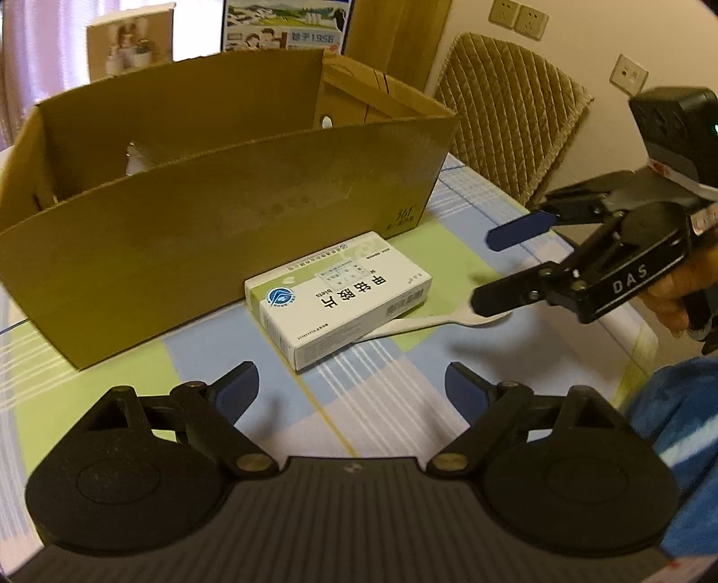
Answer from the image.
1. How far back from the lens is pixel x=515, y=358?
Its depth is about 25.7 centimetres.
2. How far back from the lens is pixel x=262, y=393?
Its depth is about 20.1 centimetres.
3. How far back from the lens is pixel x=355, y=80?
Its depth is about 31.2 centimetres.
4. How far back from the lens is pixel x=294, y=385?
Its depth is about 21.0 centimetres.
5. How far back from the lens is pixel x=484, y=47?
Its depth is about 67.4 centimetres.
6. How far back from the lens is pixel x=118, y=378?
Its depth is about 17.8 centimetres.
